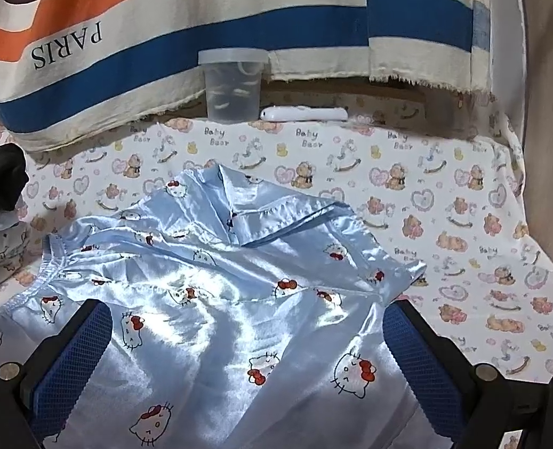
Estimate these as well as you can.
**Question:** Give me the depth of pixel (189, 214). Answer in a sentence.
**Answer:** I'd say 435mm.

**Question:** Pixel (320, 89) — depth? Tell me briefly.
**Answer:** Around 526mm.

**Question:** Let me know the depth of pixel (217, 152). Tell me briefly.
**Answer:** About 457mm from the camera.

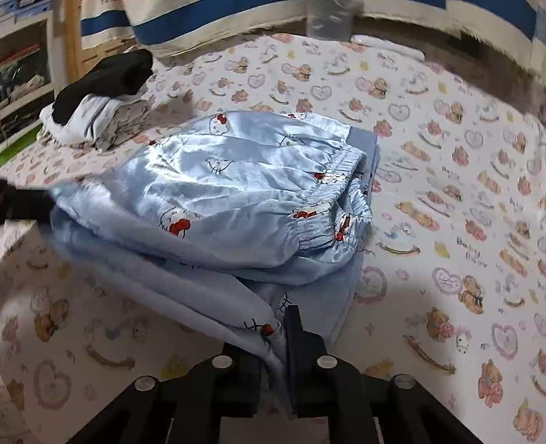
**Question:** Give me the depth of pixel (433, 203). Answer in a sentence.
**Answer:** I'd say 234mm.

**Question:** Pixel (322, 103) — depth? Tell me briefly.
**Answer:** Around 382mm.

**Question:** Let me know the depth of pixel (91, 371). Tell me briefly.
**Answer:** About 99mm from the camera.

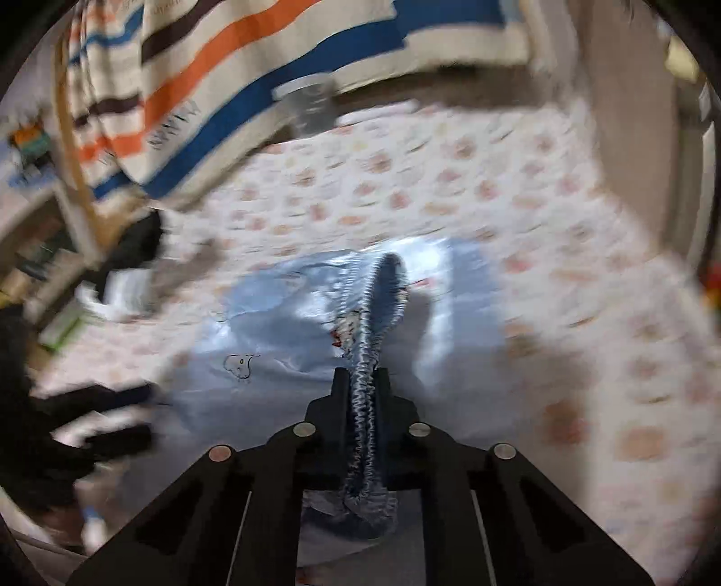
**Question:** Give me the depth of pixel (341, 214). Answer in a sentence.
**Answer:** I'd say 417mm.

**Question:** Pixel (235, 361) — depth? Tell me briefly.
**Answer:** Around 201mm.

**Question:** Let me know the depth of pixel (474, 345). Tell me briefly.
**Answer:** About 167mm from the camera.

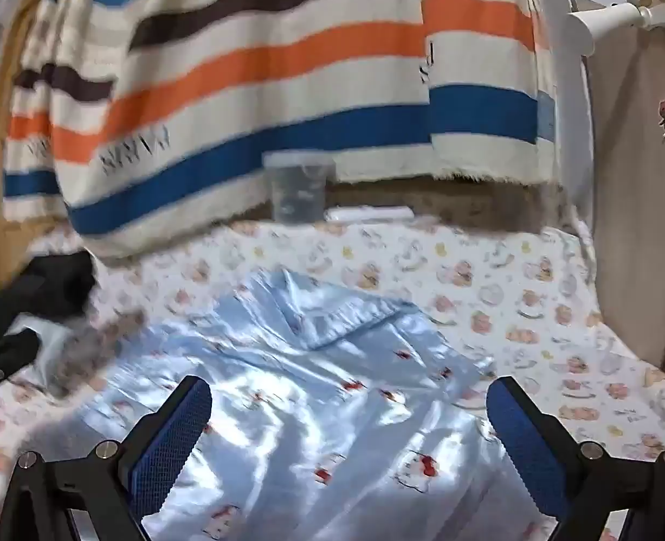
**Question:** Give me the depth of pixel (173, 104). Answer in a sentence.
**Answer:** I'd say 431mm.

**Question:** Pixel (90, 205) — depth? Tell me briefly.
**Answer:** Around 426mm.

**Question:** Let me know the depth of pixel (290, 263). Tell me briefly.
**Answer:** About 476mm from the camera.

